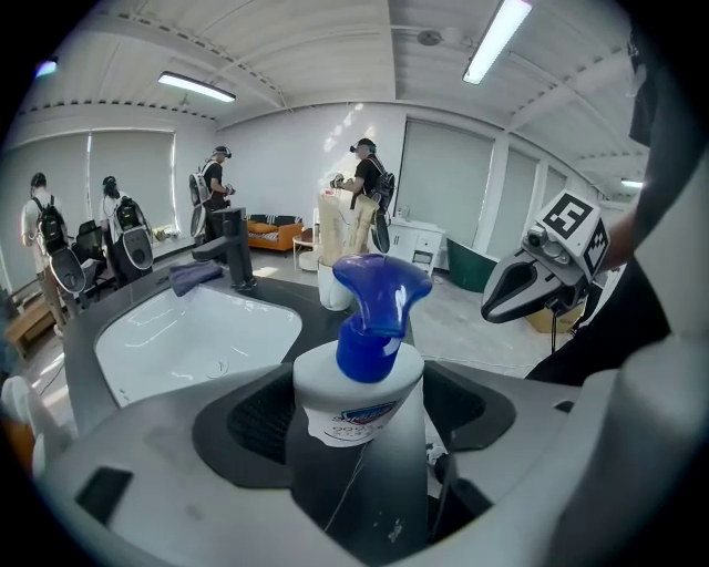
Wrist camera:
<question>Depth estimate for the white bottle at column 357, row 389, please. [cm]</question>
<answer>6.3 centimeters</answer>
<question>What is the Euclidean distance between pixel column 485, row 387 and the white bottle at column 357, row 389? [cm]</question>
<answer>5.0 centimeters</answer>
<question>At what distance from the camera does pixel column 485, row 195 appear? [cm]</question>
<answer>218.6 centimeters</answer>
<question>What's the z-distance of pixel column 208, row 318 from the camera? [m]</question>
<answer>0.338 meters</answer>
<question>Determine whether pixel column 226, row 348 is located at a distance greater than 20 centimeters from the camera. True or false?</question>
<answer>True</answer>
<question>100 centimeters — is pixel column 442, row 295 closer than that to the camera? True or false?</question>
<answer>False</answer>
